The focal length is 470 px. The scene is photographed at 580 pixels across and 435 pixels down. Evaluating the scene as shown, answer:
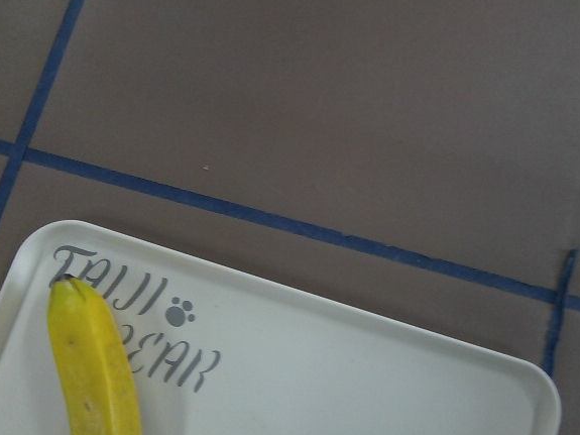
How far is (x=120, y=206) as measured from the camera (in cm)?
32.7

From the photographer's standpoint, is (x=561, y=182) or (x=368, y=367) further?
(x=561, y=182)

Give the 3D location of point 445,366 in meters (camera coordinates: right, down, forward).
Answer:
(0.107, 0.103, 0.322)

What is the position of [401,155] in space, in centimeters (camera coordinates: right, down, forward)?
(8.3, -4.6, 34.6)

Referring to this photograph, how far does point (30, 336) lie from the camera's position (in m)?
0.31

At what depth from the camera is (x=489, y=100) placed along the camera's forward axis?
0.36 meters

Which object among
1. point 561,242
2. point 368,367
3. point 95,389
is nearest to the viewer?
point 95,389

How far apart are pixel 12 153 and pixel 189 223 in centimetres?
13.2

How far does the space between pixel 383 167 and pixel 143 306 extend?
0.20 metres

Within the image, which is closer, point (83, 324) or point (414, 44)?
point (83, 324)

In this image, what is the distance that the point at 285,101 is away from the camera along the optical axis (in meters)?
0.35

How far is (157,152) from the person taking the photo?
1.099ft

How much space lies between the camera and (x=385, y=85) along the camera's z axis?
354 millimetres

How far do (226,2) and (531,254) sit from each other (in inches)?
11.58

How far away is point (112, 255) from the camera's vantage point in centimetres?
31.9

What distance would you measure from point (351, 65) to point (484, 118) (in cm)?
10.9

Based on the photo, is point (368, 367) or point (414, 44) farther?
point (414, 44)

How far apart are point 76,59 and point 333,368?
0.29 m

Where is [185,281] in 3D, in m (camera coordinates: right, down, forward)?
(-0.071, 0.043, 0.320)

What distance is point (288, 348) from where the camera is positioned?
318 mm

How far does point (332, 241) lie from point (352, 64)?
0.446 ft

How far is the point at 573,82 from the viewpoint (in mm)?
364

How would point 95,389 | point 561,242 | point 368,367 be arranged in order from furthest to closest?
point 561,242
point 368,367
point 95,389
